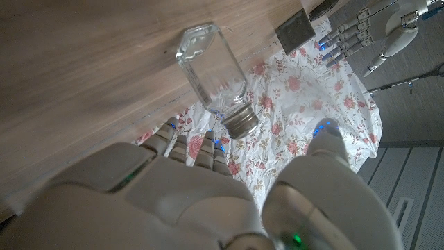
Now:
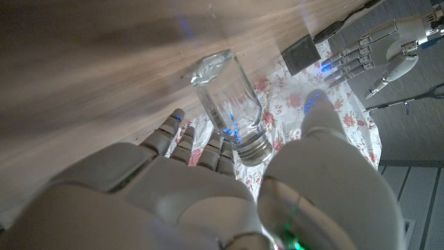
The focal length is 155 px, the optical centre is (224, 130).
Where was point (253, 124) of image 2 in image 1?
[238, 96]
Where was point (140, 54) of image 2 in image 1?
[112, 19]
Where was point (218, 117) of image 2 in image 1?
[204, 91]
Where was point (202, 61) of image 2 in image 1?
[184, 34]
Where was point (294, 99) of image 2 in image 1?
[293, 82]
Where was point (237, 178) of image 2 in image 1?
[236, 162]
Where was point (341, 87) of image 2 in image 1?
[342, 68]
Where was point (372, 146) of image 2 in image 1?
[372, 127]
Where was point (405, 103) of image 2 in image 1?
[409, 82]
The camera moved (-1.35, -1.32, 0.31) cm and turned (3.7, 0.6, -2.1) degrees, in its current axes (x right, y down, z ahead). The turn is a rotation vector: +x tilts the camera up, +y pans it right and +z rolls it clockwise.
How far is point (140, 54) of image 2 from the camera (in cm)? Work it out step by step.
Same point in image 1: (112, 19)
Lens distortion: small, but non-square pixels can throw off triangulation
Estimated depth: about 7.8 cm
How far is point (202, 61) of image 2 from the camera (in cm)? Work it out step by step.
Same point in image 1: (184, 34)
Lens distortion: small, but non-square pixels can throw off triangulation
Estimated depth: about 13.3 cm
